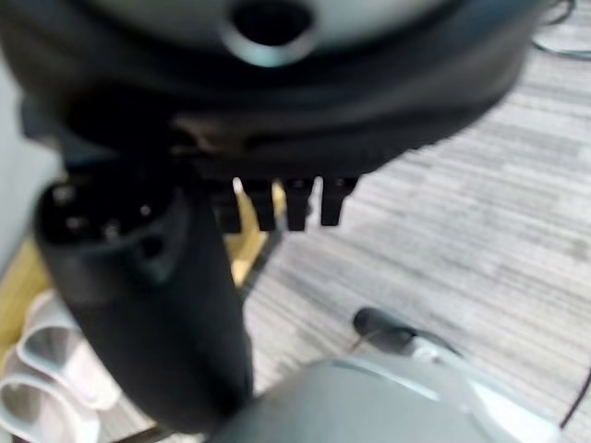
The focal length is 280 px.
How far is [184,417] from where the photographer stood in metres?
0.074

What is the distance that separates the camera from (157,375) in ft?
0.205

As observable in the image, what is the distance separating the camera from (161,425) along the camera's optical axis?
75 millimetres

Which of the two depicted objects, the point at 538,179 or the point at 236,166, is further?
the point at 538,179

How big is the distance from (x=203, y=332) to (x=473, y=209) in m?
0.590

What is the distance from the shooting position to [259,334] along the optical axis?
61.2 cm

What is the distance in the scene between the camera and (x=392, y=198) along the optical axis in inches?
22.79

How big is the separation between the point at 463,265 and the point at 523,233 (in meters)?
0.115

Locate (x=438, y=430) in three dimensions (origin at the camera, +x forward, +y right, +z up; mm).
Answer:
(110, 57, -79)

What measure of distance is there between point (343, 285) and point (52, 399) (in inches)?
19.29

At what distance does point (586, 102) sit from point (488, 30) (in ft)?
2.298

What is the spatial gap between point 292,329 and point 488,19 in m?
0.600

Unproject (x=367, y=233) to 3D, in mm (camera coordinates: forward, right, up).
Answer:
(581, 152, -8)

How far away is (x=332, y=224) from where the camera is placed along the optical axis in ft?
0.485

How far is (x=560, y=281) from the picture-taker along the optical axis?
461 millimetres

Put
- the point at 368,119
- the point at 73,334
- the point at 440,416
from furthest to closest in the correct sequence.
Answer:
the point at 73,334, the point at 440,416, the point at 368,119

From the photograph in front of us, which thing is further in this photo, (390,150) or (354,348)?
(354,348)

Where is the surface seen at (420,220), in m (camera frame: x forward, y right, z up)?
(0.550, 0.249, 0.018)

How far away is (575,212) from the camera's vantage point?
0.474 m

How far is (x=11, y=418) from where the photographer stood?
381 mm

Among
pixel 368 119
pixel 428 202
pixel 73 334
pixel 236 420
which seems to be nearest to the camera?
pixel 368 119

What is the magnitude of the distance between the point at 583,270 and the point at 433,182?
0.277 metres
